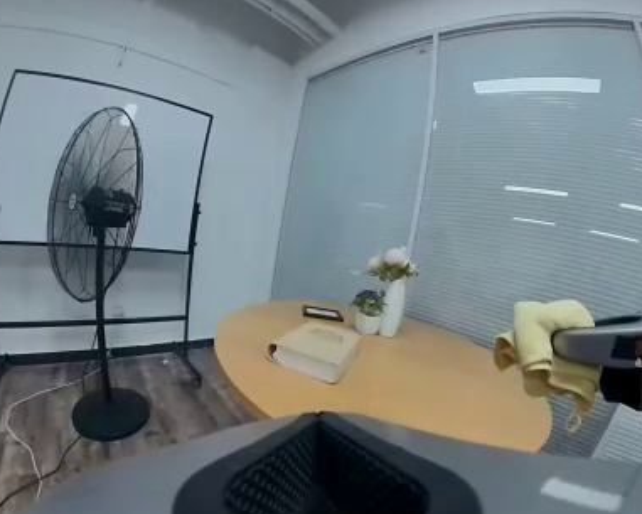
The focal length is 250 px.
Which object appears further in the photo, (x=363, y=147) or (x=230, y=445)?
(x=363, y=147)

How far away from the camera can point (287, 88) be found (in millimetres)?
2197

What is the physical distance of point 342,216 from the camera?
1.628 meters

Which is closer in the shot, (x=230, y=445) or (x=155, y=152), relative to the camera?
(x=230, y=445)

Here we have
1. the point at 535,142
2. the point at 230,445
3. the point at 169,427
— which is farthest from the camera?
the point at 169,427

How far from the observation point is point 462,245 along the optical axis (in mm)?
1103

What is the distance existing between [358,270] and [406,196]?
501mm

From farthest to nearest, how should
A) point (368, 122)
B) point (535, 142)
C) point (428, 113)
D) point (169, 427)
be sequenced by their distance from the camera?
point (368, 122)
point (428, 113)
point (169, 427)
point (535, 142)

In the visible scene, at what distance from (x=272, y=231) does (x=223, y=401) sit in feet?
4.337

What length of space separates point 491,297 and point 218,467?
3.969ft

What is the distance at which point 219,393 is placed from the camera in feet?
4.600

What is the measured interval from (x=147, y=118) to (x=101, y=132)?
532 mm

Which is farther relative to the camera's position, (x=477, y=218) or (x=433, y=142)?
(x=433, y=142)

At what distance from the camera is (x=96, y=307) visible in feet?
2.985

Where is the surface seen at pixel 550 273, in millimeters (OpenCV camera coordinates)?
(925, 40, 829)

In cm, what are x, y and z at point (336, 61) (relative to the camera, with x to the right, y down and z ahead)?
(12.2, -157.1, 181.9)

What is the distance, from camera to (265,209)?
2031mm

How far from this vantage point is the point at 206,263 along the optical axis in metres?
1.839

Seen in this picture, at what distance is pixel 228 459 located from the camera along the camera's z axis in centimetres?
5.9

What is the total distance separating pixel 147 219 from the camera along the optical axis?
1338 mm

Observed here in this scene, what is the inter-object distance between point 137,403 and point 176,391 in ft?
0.899

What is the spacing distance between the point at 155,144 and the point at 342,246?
1.299 meters

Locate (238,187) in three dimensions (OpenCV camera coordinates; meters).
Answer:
(-0.635, -0.546, 1.920)
